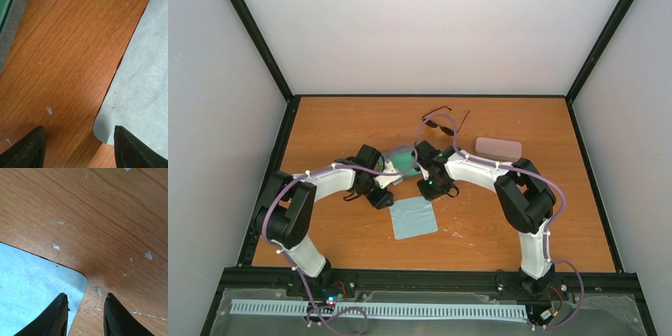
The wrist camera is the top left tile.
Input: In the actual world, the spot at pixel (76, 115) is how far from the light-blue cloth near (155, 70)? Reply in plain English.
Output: ~7.1 cm
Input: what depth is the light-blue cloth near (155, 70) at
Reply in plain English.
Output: Approximately 10.9 cm.
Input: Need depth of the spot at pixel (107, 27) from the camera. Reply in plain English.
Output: Somewhere near 10.0 cm.
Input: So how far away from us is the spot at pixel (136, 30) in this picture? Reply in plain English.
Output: It's roughly 10.4 cm from the lens.
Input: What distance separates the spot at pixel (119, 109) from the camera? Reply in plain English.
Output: Looks like 10.6 cm.
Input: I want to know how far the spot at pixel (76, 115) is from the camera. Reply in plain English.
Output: I'd estimate 10.0 cm.
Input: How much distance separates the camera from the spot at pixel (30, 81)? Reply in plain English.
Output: Its depth is about 9.2 cm.
